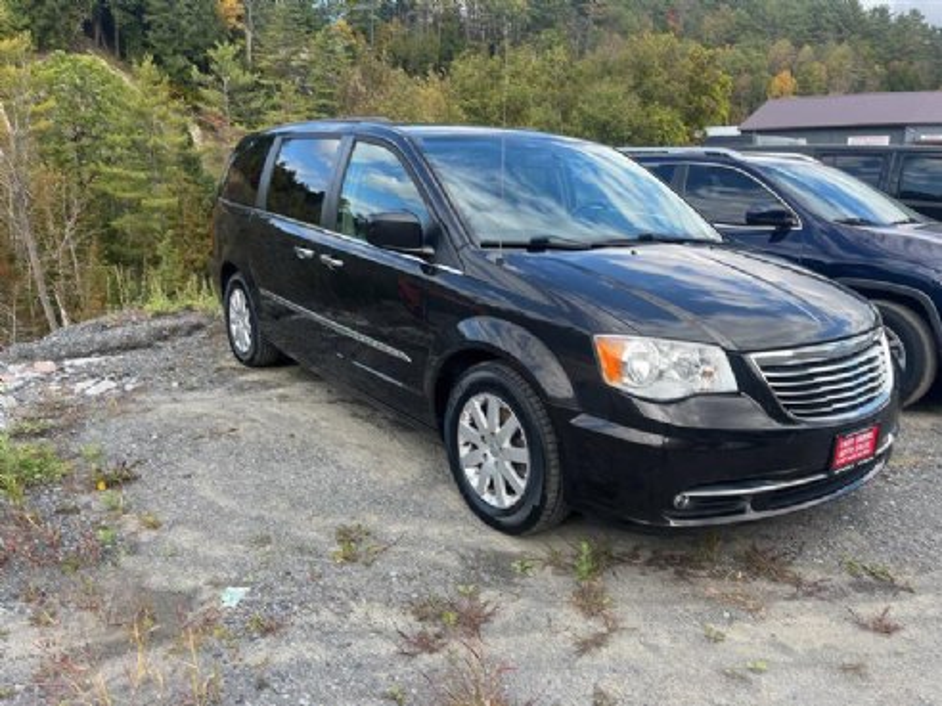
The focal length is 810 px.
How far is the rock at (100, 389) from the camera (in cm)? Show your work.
Opposite edges: (84, 393), (116, 383)
True size ≈ 25.1 cm
Apparent size = sqrt((116 - 84)^2 + (393 - 383)^2) = 34 px
Distance = focal length * true size / apparent size = 810 * 25.1 / 34 = 598.0 cm
